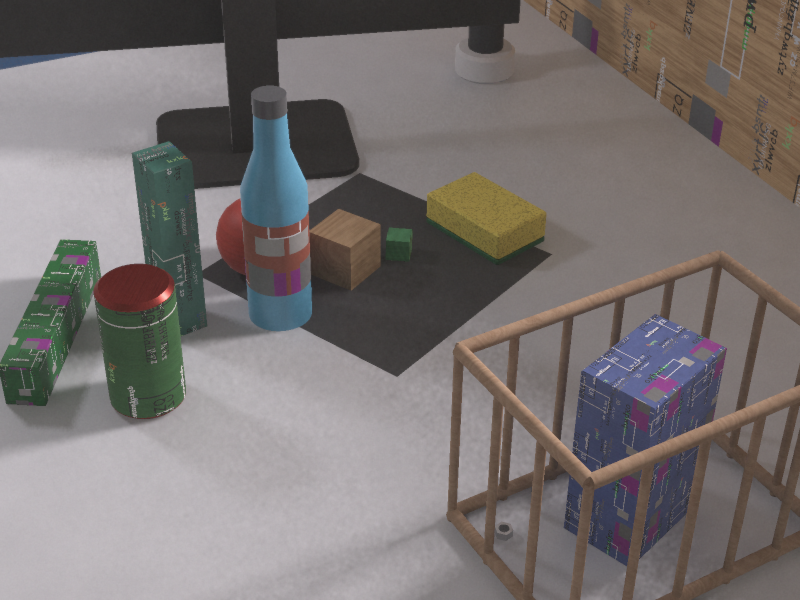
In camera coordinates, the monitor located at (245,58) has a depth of 1445 millimeters.
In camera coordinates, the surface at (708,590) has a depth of 1003 millimeters.
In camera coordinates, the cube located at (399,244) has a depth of 1347 millimeters.
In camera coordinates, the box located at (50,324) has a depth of 1198 millimeters.
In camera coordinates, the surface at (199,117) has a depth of 1577 millimeters.
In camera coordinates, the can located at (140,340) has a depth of 1107 millimeters.
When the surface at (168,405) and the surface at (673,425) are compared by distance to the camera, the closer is the surface at (673,425).
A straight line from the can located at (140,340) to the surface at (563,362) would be 345 millimeters long.
